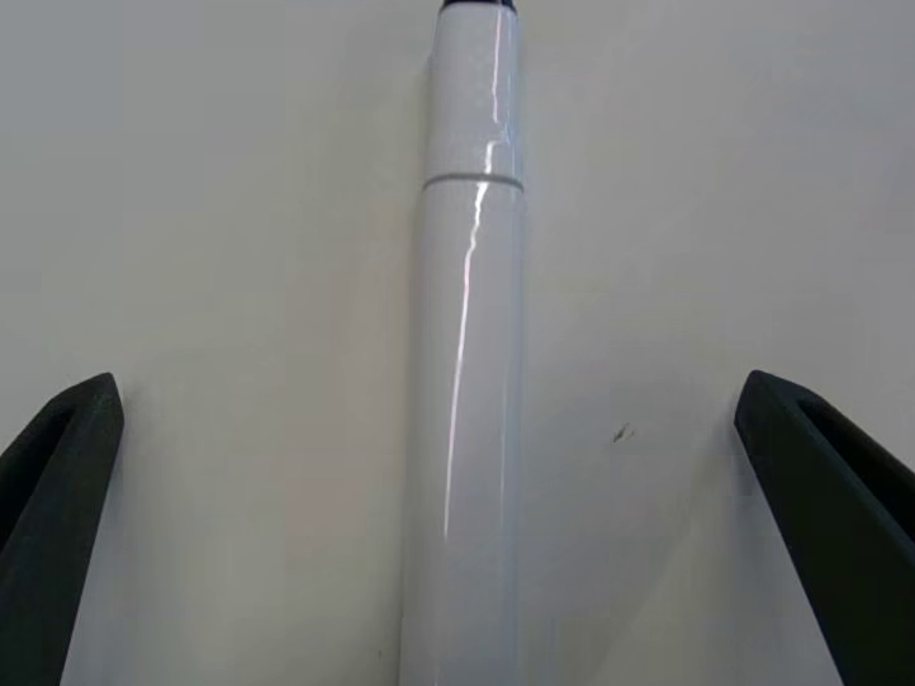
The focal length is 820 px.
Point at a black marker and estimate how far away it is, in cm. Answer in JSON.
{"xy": [465, 474], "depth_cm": 11.8}
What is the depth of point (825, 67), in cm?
14.3
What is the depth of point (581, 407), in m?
0.129
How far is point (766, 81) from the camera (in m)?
0.142
